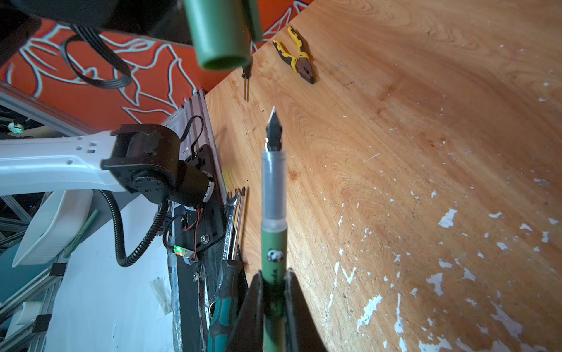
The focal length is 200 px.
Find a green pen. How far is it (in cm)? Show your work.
Pixel: (274, 157)
Opposite edges: (261, 229), (287, 229)
Span in pixels = 287 - 261 = 26 px
True span: about 1.1 cm
Depth = focal length * true span / span in pixels = 200 * 1.1 / 26 = 8.5 cm
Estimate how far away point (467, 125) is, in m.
0.21
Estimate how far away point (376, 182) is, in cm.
23.3
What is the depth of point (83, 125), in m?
0.51
